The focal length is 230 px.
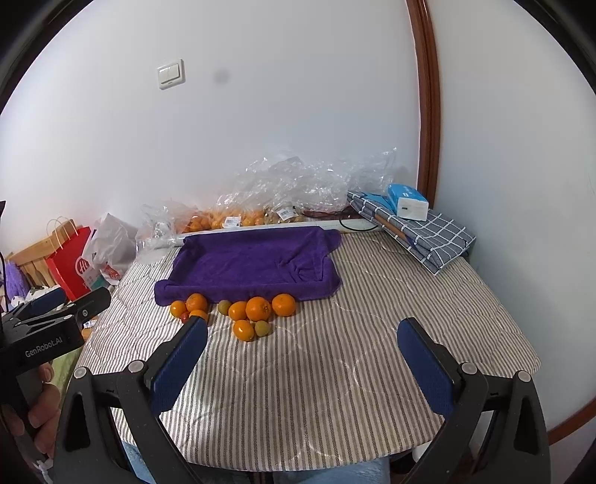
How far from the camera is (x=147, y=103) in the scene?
48.5 cm

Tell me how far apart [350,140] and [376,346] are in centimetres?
58.5

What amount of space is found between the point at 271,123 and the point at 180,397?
0.684 meters

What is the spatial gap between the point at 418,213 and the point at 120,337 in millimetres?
747

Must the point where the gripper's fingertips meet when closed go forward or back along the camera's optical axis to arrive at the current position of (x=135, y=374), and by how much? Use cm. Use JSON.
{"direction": "back", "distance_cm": 6.9}

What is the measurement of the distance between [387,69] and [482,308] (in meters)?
0.702

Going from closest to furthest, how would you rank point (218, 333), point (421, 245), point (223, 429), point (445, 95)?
1. point (223, 429)
2. point (218, 333)
3. point (421, 245)
4. point (445, 95)

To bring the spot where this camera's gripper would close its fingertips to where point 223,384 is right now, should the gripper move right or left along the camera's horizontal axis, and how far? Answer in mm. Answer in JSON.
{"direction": "left", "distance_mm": 113}

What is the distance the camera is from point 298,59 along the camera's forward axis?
48.5 cm

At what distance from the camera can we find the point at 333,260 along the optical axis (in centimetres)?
50.1

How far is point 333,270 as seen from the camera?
427 mm

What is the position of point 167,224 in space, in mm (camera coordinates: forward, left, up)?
(540, 364, 78)

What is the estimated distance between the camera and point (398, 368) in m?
0.276

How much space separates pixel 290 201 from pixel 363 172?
0.240m

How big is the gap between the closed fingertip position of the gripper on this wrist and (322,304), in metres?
0.274

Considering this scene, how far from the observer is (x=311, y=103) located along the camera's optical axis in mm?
568

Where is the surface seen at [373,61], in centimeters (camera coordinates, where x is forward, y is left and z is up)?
(49.2, -21.5, 58.3)

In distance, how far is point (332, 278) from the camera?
16.35 inches

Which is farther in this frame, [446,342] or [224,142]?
[224,142]

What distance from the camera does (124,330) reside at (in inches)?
13.58

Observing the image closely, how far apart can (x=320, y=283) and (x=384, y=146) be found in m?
0.527

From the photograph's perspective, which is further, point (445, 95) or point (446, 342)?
point (445, 95)

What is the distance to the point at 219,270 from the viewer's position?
1.605ft

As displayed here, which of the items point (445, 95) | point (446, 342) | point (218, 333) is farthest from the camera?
point (445, 95)

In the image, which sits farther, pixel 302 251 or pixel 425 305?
pixel 302 251

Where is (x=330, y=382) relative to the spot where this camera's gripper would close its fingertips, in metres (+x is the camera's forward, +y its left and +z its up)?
(0.143, -0.036, -0.137)

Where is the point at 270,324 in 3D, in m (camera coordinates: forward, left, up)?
(0.366, 0.053, -0.118)
